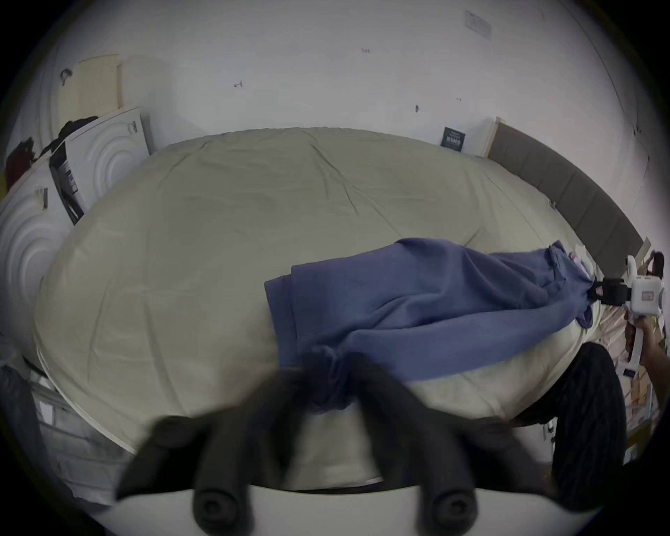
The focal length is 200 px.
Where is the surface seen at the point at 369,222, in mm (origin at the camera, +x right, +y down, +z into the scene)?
(51, -68, 285)

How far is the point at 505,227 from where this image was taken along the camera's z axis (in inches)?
13.77

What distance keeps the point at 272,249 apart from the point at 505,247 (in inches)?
16.38

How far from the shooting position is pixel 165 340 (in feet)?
0.475

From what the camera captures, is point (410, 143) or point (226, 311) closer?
point (226, 311)

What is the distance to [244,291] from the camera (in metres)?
0.193

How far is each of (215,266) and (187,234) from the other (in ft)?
0.314

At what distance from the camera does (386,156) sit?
0.521 meters

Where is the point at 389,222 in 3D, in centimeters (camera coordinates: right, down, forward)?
(8.3, -7.0, 28.9)

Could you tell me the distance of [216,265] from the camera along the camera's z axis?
212mm

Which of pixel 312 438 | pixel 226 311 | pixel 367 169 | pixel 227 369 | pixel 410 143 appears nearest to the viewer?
pixel 312 438

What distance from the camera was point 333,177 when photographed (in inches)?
14.78

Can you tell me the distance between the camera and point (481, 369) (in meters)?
0.159

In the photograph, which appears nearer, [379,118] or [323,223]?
[323,223]

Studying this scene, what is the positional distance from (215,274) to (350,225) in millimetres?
187

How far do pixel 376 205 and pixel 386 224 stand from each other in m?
0.053

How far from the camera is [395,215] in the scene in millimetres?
304

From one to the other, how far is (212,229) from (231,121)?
3.278ft

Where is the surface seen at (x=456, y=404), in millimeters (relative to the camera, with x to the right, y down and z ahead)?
(117, 131, 138)

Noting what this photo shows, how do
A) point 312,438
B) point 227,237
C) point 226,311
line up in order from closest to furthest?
1. point 312,438
2. point 226,311
3. point 227,237

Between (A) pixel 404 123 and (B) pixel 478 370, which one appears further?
(A) pixel 404 123

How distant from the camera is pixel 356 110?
840 mm

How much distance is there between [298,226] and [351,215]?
0.081 m
